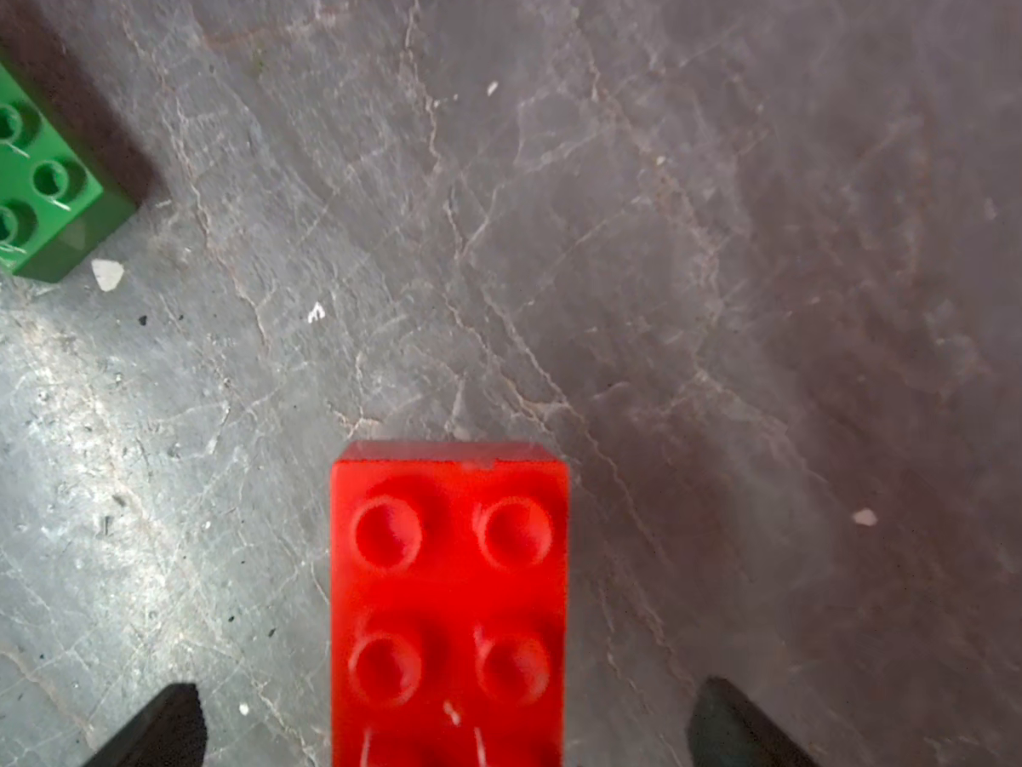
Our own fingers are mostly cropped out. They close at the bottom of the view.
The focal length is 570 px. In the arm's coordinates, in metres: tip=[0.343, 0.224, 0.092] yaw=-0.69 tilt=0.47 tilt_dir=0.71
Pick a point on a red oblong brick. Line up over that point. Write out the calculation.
Red oblong brick: at (448, 649)
Spot straight below the gripper: (443, 723)
Gap right in the image ≈ -0.002 m
Gap up in the image ≈ 0.020 m
Image right, in the arm's axes = (cos(yaw), sin(yaw)) = (cos(-0.69), sin(-0.69)) = (0.771, -0.637)
Image up, in the arm's axes = (-sin(yaw), cos(yaw)) = (0.637, 0.771)
Move = gap right × image right + gap up × image up = -0.002 × (0.771, -0.637) + 0.020 × (0.637, 0.771) = (0.011, 0.017) m
New position = tip + move = (0.343, 0.224) + (0.011, 0.017) = (0.354, 0.241) m
Distance to move = √(0.011² + 0.017²) = 0.02025 m
Lined up before the move (within 0.02 m)? 0.02025 ≥ 0.02, so no
